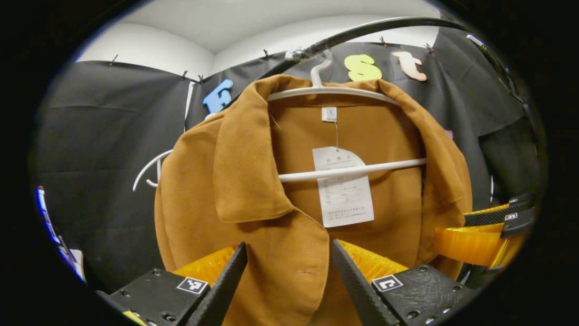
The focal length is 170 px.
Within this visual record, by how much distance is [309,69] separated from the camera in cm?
77.1

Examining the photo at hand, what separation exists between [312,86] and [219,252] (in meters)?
0.194

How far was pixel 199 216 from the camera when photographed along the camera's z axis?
125mm

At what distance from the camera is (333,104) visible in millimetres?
154

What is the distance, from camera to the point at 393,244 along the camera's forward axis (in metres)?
0.122

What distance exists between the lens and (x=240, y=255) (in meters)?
0.108

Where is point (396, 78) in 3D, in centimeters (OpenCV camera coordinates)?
(55.1, -50.5, 63.8)

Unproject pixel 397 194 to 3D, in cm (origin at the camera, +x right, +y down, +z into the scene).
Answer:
(10.0, 3.2, 13.0)

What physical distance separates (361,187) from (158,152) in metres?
0.981

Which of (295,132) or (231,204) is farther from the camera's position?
(295,132)

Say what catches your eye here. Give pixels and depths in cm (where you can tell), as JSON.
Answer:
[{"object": "paper tag", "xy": [343, 188], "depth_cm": 13.7}, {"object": "black rail", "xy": [375, 28]}, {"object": "brown jacket", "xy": [248, 199], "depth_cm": 11.9}, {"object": "white hanger", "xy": [332, 91]}]

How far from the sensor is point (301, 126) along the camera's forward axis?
0.152 metres

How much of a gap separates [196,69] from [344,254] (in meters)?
2.176

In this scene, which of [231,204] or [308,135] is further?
[308,135]

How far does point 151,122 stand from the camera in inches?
27.36

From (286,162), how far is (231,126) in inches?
2.30

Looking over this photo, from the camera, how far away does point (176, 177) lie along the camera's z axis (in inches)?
5.06
